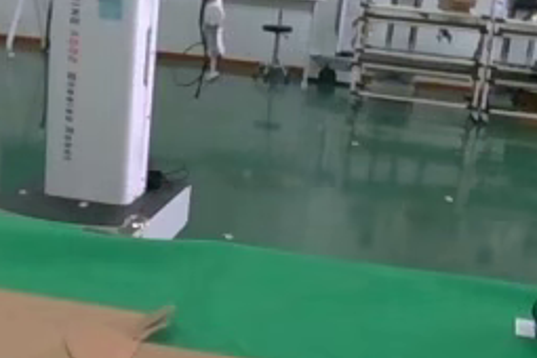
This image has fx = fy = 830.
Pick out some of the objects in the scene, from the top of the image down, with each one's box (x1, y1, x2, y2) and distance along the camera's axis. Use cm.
metal shelf rack: [352, 4, 491, 116], 655.8 cm
black stool: [257, 11, 293, 84], 665.3 cm

